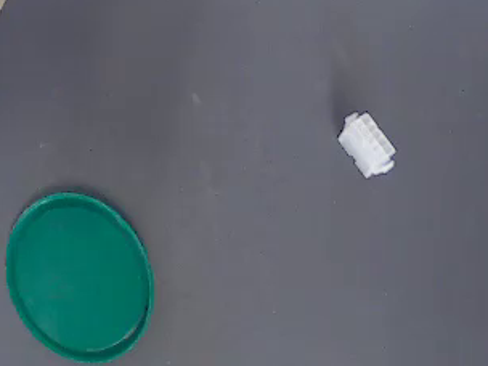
Q1. Give the depth of the terminal near [368, 143] relative to the camera.
A1. 8.0 in.

Q2. Measure the terminal near [368, 143] to the lid near [79, 275], straight line.
A2. Somewhere around 6.0 in.

Q3. what is distance of the lid near [79, 275] to the camera
A3. It's about 7.5 in away.

